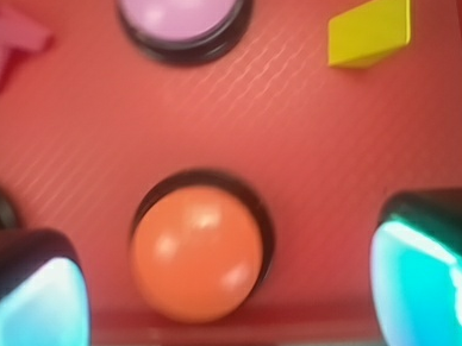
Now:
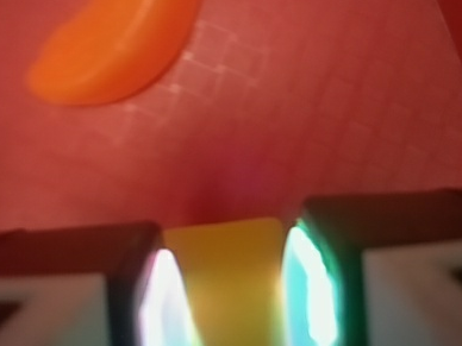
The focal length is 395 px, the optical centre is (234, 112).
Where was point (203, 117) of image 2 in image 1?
[357, 4]
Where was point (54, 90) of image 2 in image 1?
out of view
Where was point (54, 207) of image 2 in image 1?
[295, 17]
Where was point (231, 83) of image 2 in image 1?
out of view
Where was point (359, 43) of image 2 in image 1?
out of view
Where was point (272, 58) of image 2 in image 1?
out of view
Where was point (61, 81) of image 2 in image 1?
out of view
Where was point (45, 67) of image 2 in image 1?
out of view
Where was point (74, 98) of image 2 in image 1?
out of view
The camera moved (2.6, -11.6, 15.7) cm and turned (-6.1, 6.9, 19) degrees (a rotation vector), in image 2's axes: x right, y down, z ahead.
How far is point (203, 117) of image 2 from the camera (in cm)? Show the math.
In image 1: (357, 4)
Lens distortion: small
Corrected for the turn = (357, 4) rotated by (6.1, -6.9, -19) degrees = (262, -66)
Parallax in y = -66 - 117 = -183 px
Pixels from centre = -66 - 112 = -178 px
Depth = (focal length × move down - pixels from centre × move ahead) / parallax = (395 × (-11.6) - (-178) × 15.7) / (-183) = (-4582 - (-2794.6)) / (-183) = -1787.4 / (-183) = 9.8 cm
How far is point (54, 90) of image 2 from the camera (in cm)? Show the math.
In image 1: out of view, so can't triangulate
Depth by eye ≈ 8.1 cm
